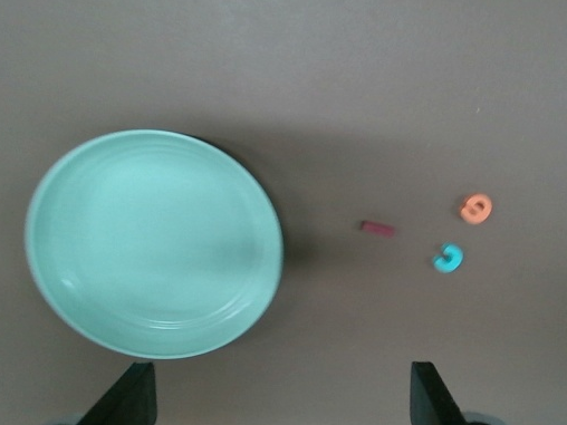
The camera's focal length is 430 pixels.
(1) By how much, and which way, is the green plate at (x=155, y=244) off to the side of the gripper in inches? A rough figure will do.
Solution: Left: 5 in.
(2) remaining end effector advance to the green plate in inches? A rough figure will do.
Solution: 8 in.
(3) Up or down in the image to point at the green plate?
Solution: Up.
